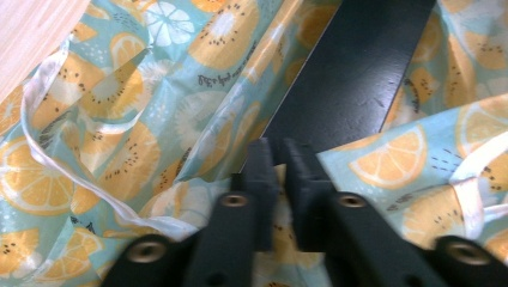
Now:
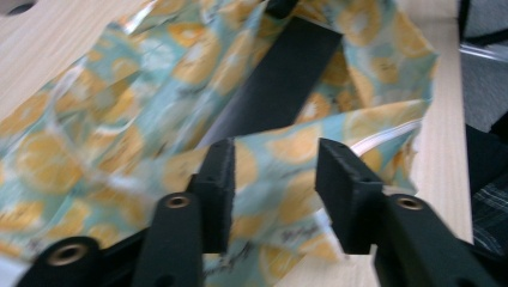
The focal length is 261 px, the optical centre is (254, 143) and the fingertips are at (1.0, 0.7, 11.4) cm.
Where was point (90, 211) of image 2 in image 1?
[101, 241]
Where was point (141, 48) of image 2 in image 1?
[150, 16]
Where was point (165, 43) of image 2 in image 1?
[181, 7]
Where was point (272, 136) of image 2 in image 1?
[357, 152]
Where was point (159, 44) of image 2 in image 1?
[174, 9]
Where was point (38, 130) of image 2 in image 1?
[20, 136]
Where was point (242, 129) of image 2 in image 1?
[302, 135]
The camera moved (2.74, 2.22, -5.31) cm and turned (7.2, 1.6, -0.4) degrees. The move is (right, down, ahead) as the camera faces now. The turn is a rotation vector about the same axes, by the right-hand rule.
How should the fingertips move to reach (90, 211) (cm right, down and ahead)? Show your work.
Same point in image 1: (101, 241)
Lens distortion: small
With the camera's turn undone = (101, 241) rotated by (-7.2, -1.6, 0.4) degrees = (81, 281)
Disparity in y = 281 - 211 = 70 px
Pixels from centre = 281 - 143 = 138 px
Depth = (focal length * move down - pixels from centre * move ahead) / disparity = (261 * 2.22 - 138 * (-5.31)) / 70 = (579.42 - (-732.78)) / 70 = 1312.2 / 70 = 18.7 cm
Right of the camera ≈ -11.9 cm
Down from the camera ≈ 4.9 cm
From the fingertips = (right, down, depth) - fingertips = (-11.9, 4.9, 18.7) - (1.0, 0.7, 11.4) = (-12.9, 4.2, 7.3) cm
Is that point where the fingertips would close? no
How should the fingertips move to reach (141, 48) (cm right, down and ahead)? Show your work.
Same point in image 1: (150, 16)
Lens distortion: small
With the camera's turn undone = (150, 16) rotated by (-7.2, -1.6, 0.4) degrees = (148, 53)
Disparity in x = 148 - 141 = 7 px, too small to triangulate
Depth ≈ 24.9 cm
Right of the camera = (x - centre x) * depth / focal length = (141 - 254) * 24.9 / 261 = -10.8 cm
Down from the camera = (y - centre y) * depth / focal length = (48 - 143) * 24.9 / 261 = -9.1 cm
From the fingertips = (right, down, depth) - fingertips = (-10.8, -9.1, 24.9) - (1.0, 0.7, 11.4) = (-11.8, -9.8, 13.5) cm
Is that point where the fingertips would close? no
